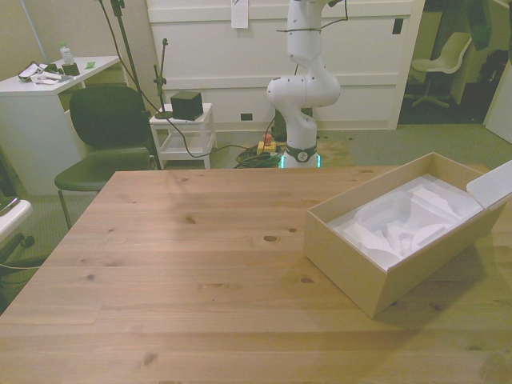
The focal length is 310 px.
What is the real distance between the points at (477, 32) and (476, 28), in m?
0.006
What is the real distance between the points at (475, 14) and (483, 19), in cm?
1.5
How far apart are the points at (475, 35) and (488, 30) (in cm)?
1.6
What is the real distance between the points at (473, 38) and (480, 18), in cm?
2.5
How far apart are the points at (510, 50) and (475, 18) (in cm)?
9.7
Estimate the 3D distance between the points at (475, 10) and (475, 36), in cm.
3.6
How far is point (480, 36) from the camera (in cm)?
44.3
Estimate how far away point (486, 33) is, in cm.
43.6
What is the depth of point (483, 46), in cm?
44.0
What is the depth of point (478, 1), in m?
0.44
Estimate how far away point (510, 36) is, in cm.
48.8
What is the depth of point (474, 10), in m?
0.45
